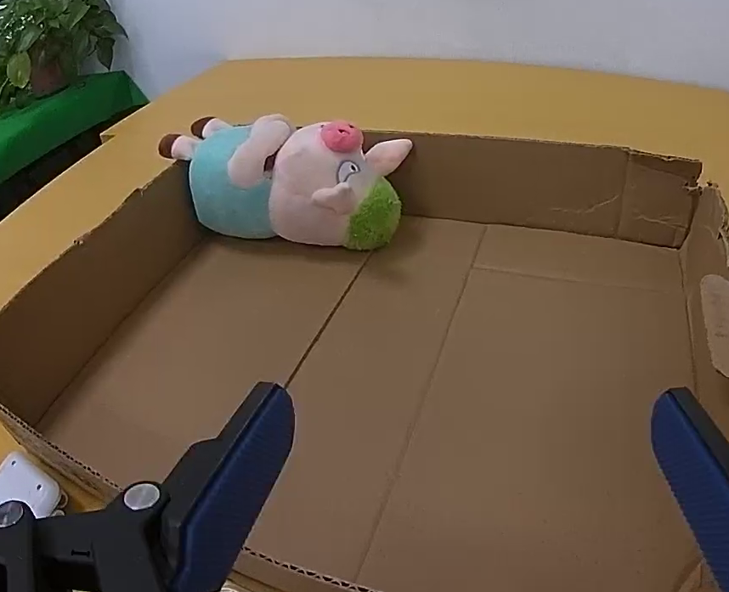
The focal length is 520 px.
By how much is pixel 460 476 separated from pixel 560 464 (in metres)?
0.06

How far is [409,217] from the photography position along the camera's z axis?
0.46 m

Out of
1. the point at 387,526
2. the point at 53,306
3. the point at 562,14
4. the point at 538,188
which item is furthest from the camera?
the point at 562,14

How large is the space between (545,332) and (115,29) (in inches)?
47.19

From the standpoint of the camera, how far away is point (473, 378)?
1.047 ft

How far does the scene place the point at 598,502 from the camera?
0.24 metres

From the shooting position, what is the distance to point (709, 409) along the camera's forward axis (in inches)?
9.74

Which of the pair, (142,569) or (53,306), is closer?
(142,569)

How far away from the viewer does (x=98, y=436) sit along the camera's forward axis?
0.32 metres

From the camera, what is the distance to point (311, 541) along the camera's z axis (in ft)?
0.82

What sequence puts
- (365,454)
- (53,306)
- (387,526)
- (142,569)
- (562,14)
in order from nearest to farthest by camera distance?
(142,569), (387,526), (365,454), (53,306), (562,14)

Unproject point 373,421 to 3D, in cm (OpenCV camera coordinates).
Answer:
(0.4, 7.4, 30.5)

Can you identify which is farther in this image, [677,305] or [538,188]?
[538,188]

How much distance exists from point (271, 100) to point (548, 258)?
21.99 inches

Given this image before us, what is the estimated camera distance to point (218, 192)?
407mm

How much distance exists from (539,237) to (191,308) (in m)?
0.29

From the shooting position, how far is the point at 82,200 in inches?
23.54

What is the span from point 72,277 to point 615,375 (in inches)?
15.05

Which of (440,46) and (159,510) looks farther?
(440,46)

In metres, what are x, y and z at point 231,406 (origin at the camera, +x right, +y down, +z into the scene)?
(-0.087, 0.071, 0.325)

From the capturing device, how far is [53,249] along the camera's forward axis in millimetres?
516

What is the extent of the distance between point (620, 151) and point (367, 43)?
0.69 meters

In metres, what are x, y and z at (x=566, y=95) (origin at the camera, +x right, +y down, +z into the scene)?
(0.289, -0.293, 0.683)
